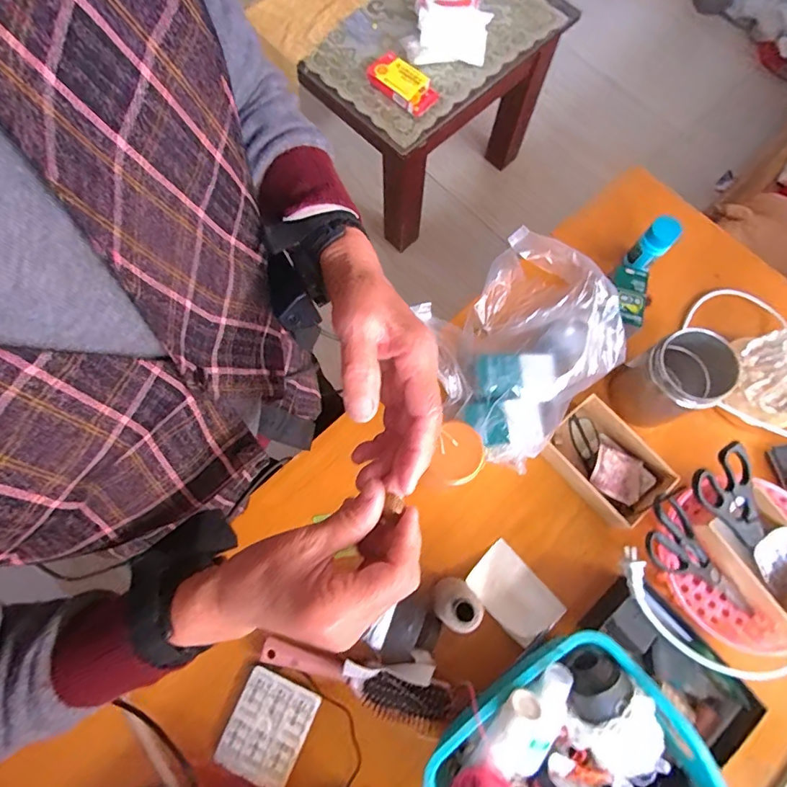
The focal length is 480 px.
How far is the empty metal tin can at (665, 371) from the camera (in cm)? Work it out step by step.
Opposite edges: (619, 415), (728, 342)
Real span ≈ 16.1 cm
Span in pixels = √((728 − 619)² + (415 − 342)²) = 131 px
Depth = focal length × real span / span in pixels = 480 × 16.1 / 131 = 59.0 cm
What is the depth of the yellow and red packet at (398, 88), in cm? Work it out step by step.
Opposite edges: (374, 61), (432, 106)
Real span ≈ 17.6 cm
Span in pixels = √((432 − 374)² + (106 − 61)²) = 73 px
Depth = focal length × real span / span in pixels = 480 × 17.6 / 73 = 115.7 cm
